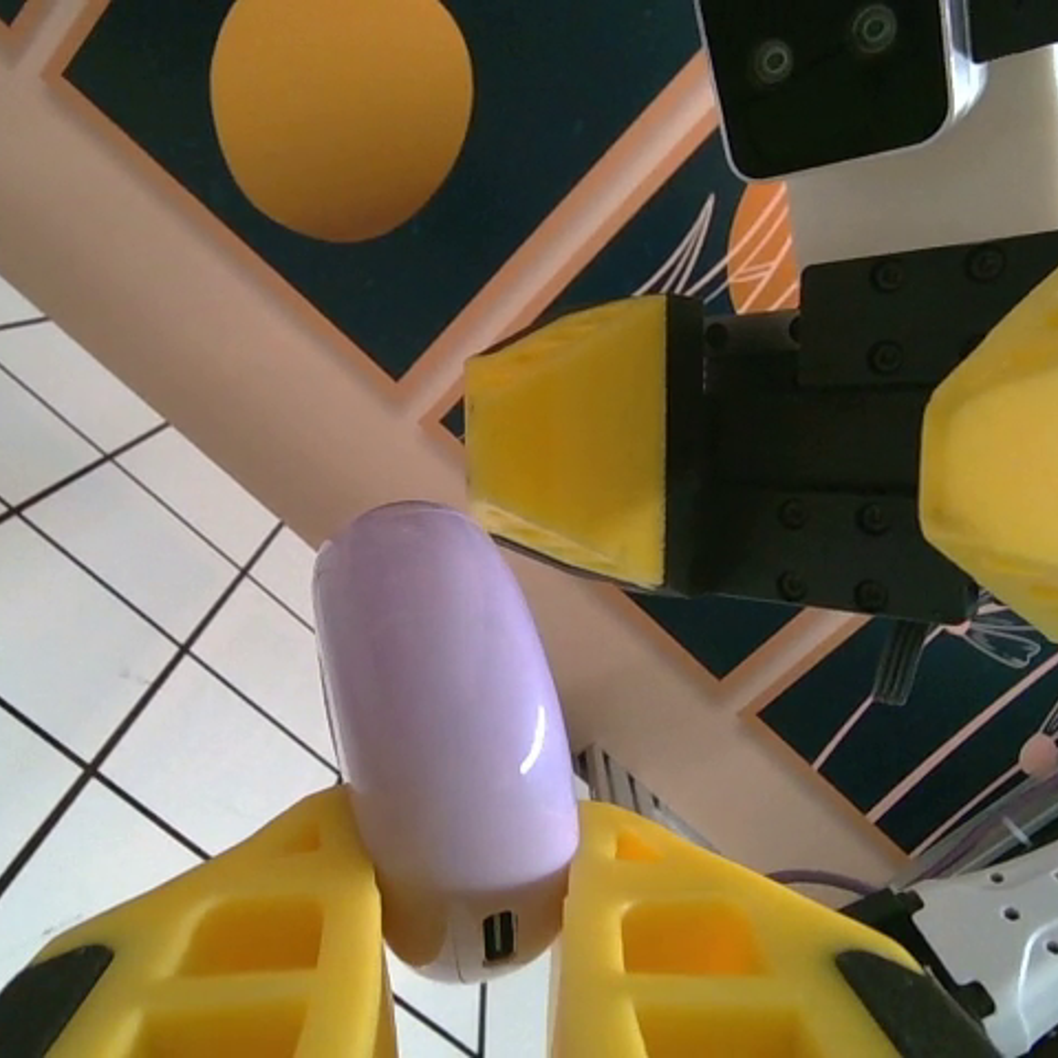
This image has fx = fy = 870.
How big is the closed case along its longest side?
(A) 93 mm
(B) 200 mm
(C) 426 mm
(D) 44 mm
D
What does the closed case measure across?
21 mm
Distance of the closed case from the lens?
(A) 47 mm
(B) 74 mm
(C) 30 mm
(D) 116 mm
B
